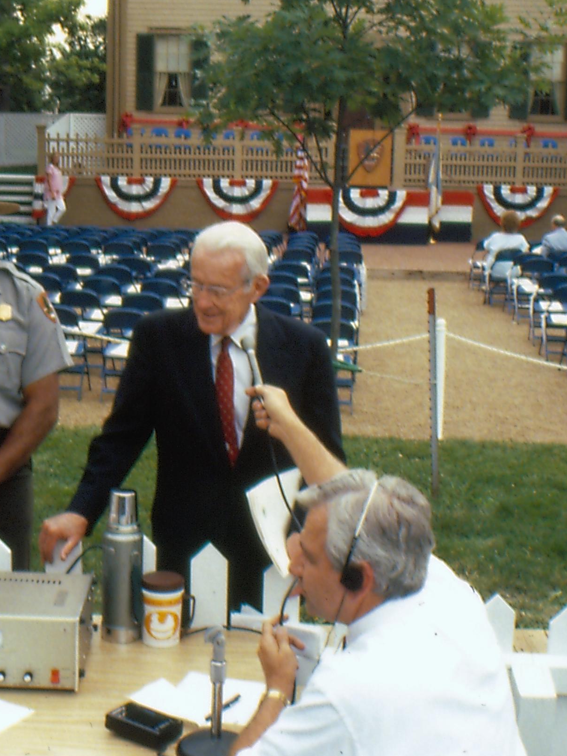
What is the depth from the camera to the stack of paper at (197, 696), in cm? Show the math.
Edges: (130, 694), (253, 714)
Real size across the line of sight ≈ 31.0 cm
Size in pixels = √((253 - 130)² + (714 - 694)²) = 125 px
Focal length ≈ 1130 px
Distance = focal length · real size / size in pixels = 1130 · 31.0 / 125 = 280.2 cm
